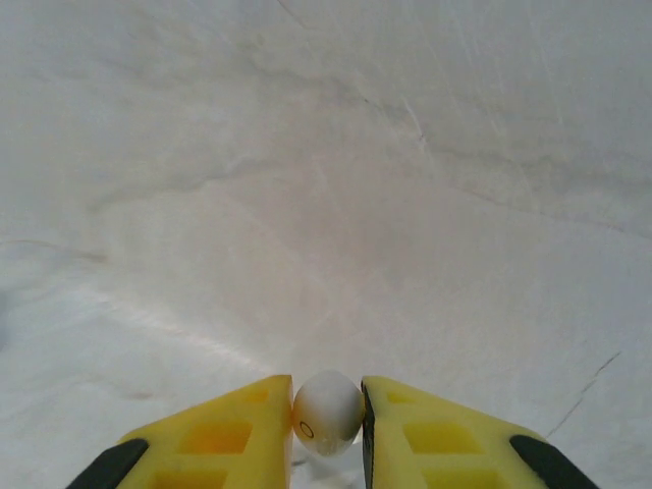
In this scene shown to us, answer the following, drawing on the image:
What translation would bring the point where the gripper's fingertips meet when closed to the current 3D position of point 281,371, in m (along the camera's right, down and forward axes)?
(-0.016, 0.011, 0.056)

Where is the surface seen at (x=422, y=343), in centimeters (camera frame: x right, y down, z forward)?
(3.7, 3.6, 14.8)

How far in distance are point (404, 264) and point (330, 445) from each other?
0.073 m

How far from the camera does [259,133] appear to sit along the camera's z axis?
12.7 centimetres

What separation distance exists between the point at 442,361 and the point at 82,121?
14.8 cm

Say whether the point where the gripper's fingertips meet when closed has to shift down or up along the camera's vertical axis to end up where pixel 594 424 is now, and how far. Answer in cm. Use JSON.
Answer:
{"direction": "down", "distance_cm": 3.7}

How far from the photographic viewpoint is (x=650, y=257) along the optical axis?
0.143 m

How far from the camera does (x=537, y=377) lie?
15.3 centimetres

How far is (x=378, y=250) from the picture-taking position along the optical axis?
5.43 inches

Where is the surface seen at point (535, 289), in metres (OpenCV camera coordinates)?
(0.078, 0.016, 0.144)

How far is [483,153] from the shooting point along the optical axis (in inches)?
5.16

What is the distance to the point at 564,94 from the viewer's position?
0.418ft

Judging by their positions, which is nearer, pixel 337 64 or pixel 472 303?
pixel 337 64

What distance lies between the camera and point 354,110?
12.6cm

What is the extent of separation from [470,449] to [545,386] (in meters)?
0.113

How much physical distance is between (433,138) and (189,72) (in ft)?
0.259

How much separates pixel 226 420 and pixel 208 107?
0.307ft

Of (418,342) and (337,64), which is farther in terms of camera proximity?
(418,342)

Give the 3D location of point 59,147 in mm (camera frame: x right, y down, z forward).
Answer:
(-83, -31, 126)

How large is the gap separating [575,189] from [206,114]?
0.410ft

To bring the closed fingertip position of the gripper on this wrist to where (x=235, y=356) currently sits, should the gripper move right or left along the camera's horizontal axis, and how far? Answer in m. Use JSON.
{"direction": "left", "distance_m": 0.033}

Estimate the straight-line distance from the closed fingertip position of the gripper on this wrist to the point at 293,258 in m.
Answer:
0.056

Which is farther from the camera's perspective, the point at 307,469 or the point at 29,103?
the point at 307,469

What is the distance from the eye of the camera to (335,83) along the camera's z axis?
124 mm

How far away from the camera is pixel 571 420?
0.159m
